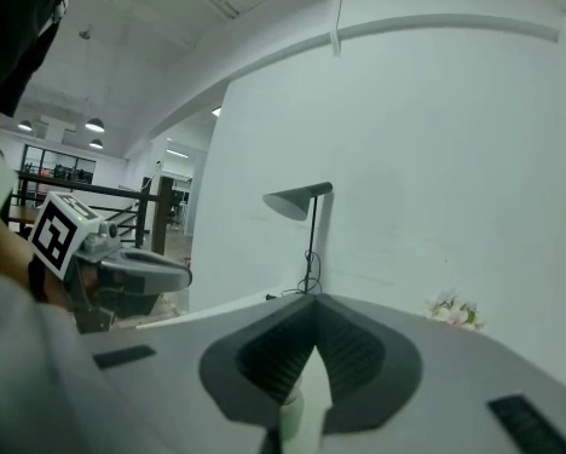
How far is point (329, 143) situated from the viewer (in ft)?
2.42

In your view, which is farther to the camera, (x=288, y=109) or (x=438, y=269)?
(x=288, y=109)

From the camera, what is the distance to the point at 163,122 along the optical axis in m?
2.61

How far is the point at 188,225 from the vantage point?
16.499ft

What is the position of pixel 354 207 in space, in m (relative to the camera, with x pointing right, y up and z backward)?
(0.278, 0.072, -0.665)

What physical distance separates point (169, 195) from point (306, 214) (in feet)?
7.75

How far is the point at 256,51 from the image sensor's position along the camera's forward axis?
3.550ft

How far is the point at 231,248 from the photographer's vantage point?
1.12 metres

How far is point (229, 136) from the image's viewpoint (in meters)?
1.24

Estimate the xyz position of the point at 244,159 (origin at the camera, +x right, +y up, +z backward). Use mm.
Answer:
(-247, 416, -1095)

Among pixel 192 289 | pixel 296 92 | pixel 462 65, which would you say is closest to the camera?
pixel 462 65

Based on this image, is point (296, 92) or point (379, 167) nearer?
point (379, 167)

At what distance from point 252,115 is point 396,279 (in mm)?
1240

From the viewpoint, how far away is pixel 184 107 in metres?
1.99

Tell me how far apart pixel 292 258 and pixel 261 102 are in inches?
39.45

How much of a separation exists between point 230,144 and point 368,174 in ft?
3.27

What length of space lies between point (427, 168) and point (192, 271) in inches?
65.58

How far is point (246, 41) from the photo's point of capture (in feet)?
4.02

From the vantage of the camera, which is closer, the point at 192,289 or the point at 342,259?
the point at 342,259

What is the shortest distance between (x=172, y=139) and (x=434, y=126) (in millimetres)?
5598

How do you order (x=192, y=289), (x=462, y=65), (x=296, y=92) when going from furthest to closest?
(x=192, y=289) > (x=296, y=92) > (x=462, y=65)

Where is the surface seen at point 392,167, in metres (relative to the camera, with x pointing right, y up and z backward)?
(0.401, 0.216, -0.572)

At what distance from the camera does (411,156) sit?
52.7 cm
